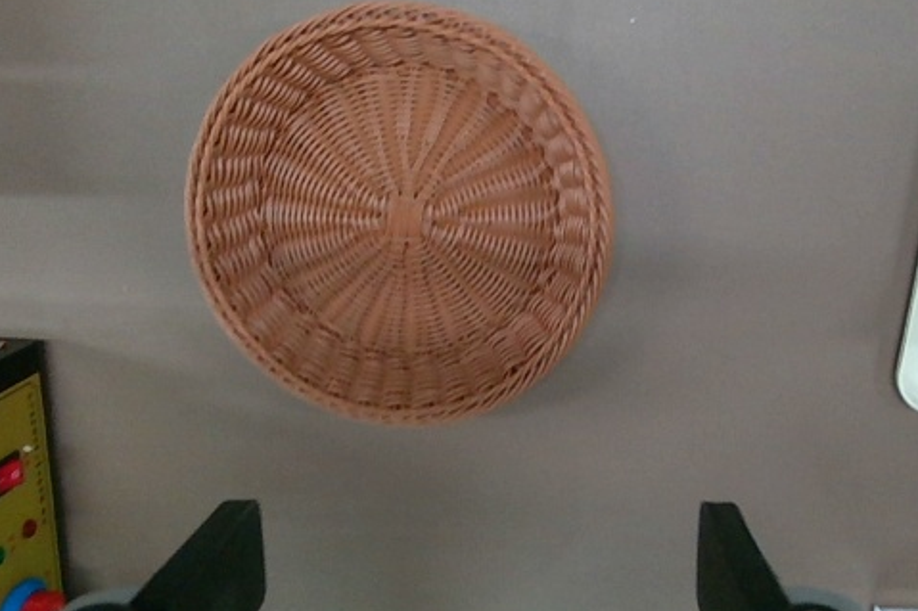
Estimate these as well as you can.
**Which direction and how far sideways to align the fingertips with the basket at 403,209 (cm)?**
Roughly 8.7 cm left for the basket at 403,209.

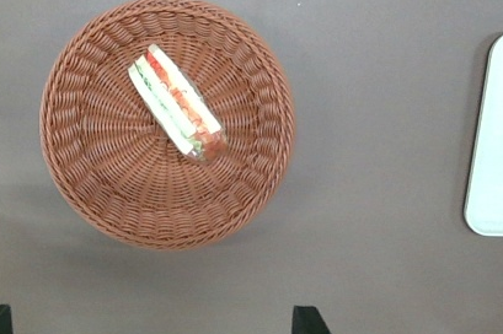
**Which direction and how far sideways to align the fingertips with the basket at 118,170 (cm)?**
Roughly 7.7 cm left for the basket at 118,170.

